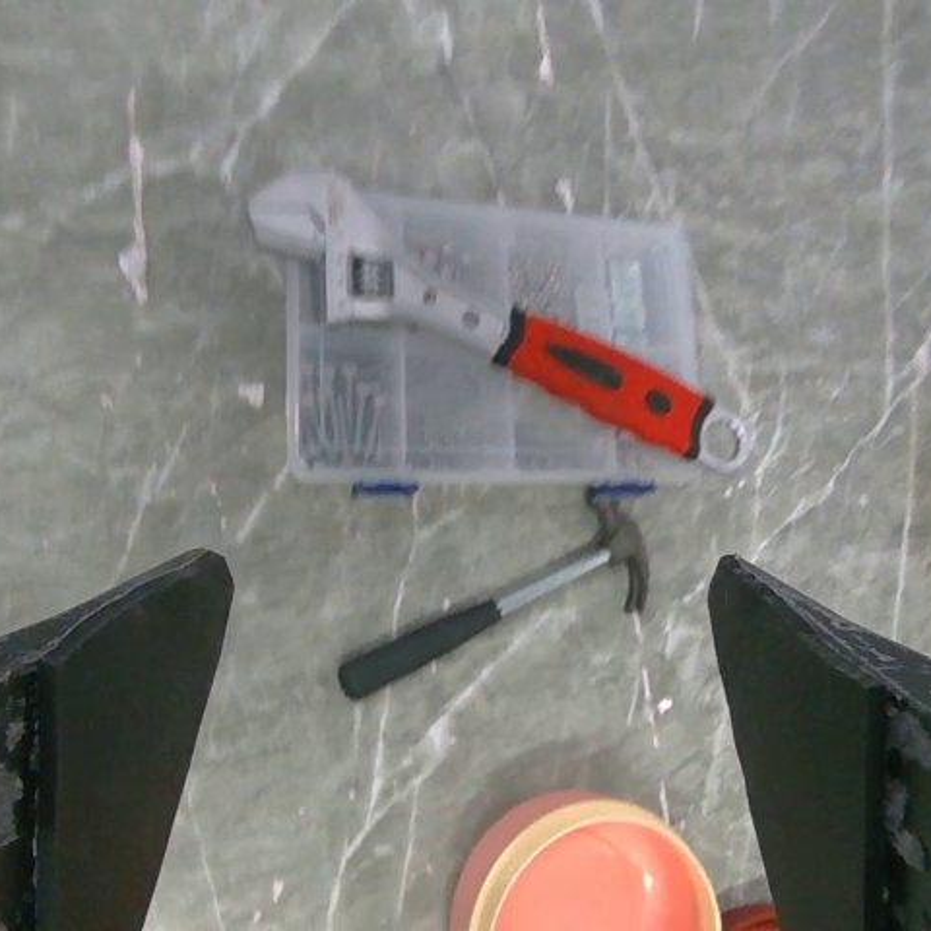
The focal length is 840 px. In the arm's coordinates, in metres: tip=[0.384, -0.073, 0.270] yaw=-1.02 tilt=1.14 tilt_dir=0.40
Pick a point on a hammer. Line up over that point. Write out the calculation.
Hammer: at (396, 658)
Where the gripper would land: (306, 626)
Gap right in the picture ~ 0.040 m
Gap up in the picture ~ -0.014 m
Picture right, in the arm's axes = (cos(yaw), sin(yaw)) = (cos(-1.02), sin(-1.02)) = (0.523, -0.852)
Picture up, in the arm's axes = (-sin(yaw), cos(yaw)) = (0.852, 0.523)
Move = gap right * picture right + gap up * picture up = 0.040 * (0.523, -0.852) + (-0.014) * (0.852, 0.523) = (0.009, -0.041) m
Target = tip + move = (0.384, -0.073) + (0.009, -0.041) = (0.393, -0.114) m
Length of the move = sqrt(0.009**2 + (-0.041)**2) = 0.042 m
Lined up before the move (within 0.02 m)? 0.042 >= 0.02, so no
